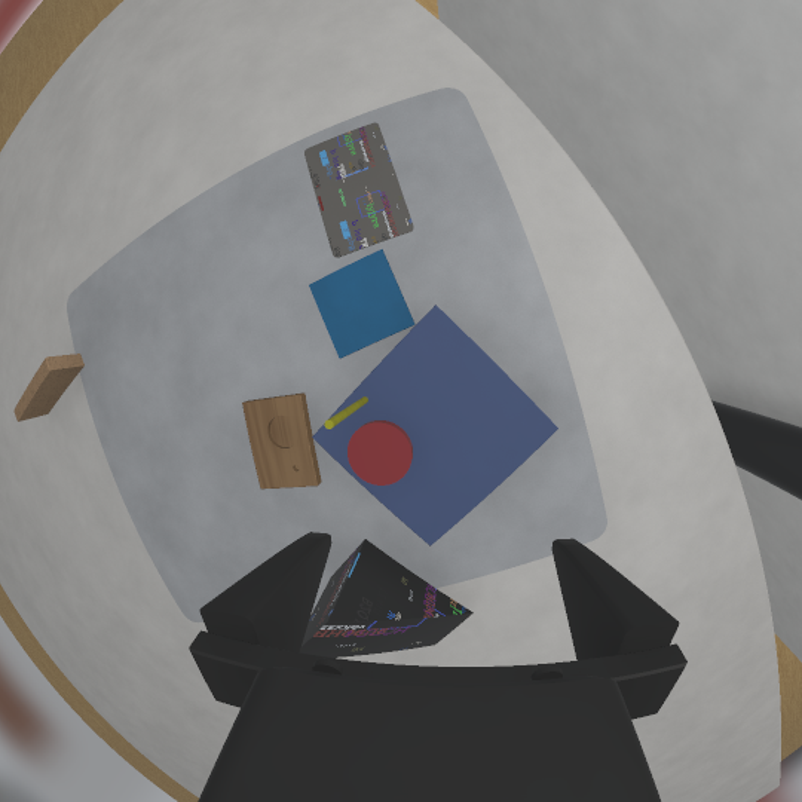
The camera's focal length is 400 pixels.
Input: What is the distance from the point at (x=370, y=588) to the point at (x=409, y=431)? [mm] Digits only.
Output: 99
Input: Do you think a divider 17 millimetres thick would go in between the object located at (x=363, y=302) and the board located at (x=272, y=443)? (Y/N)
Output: Y.
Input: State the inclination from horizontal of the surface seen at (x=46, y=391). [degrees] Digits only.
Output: 89
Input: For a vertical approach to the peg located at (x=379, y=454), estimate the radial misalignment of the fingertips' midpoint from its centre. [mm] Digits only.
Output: 42
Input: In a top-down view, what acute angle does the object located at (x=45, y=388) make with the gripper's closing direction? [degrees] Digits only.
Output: 31
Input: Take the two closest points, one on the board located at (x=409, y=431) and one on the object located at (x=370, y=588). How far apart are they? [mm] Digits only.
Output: 35
